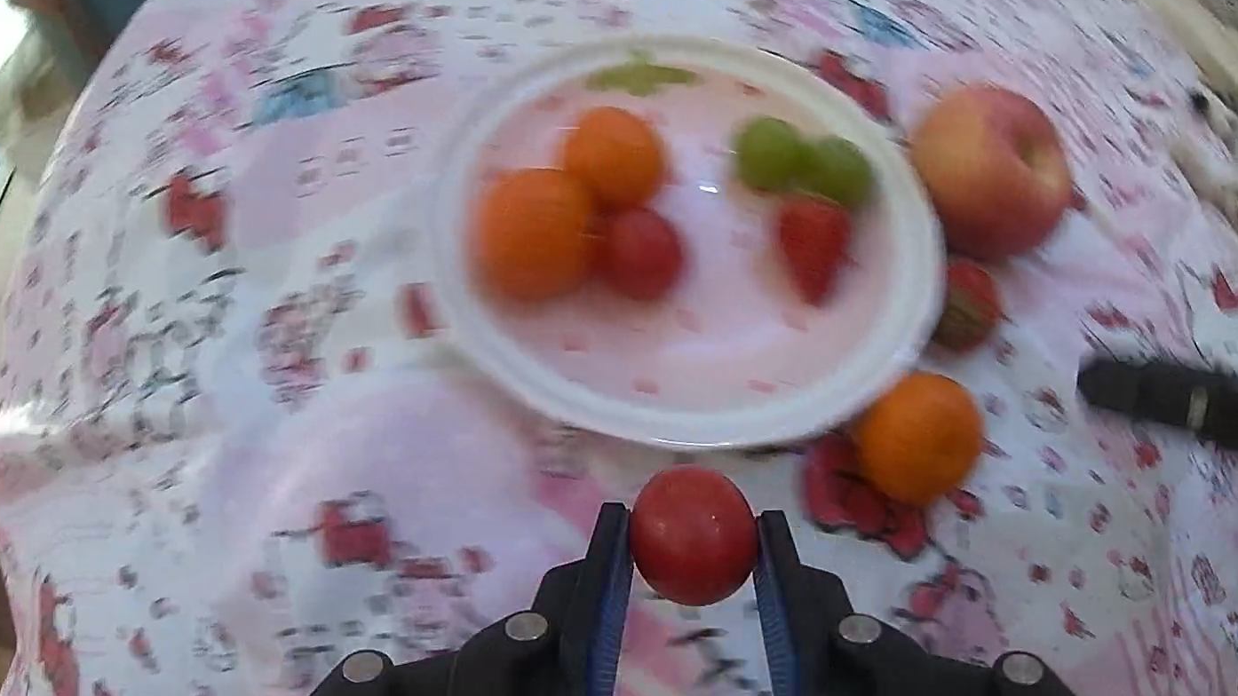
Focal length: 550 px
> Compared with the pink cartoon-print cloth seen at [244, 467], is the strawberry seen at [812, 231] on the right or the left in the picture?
right
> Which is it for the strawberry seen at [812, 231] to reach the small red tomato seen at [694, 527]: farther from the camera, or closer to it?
closer
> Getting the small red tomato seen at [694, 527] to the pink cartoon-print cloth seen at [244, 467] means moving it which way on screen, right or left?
left
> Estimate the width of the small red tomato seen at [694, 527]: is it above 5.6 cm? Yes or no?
No.
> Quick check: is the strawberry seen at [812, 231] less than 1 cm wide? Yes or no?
No.
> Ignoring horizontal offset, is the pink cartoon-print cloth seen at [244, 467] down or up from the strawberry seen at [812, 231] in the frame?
down
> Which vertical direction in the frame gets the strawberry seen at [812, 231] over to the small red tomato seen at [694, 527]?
down
